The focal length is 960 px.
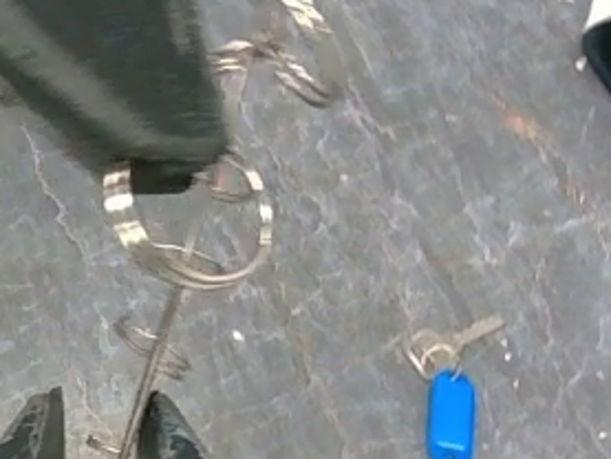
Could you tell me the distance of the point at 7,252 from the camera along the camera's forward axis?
462 millimetres

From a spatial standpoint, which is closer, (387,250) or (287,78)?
(387,250)

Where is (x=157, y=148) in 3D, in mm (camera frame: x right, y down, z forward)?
(-19, -10, 119)

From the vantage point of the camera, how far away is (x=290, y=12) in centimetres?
55.6

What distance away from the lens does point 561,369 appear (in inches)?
19.37

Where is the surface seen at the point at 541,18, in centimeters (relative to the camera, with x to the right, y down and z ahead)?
(12.9, -11.8, 58.8)

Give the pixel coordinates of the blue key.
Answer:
(446,418)

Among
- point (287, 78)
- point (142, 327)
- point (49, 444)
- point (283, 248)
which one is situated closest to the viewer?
point (49, 444)

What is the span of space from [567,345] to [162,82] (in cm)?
41.2

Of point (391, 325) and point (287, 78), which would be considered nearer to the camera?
point (391, 325)

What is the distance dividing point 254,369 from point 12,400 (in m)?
0.12

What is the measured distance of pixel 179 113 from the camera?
0.396 feet

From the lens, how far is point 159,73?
12.1 centimetres

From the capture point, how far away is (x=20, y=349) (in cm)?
44.1

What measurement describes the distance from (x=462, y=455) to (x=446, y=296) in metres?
0.08

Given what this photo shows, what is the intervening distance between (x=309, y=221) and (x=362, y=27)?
0.13 meters

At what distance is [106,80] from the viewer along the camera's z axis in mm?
116

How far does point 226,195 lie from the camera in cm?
49.7
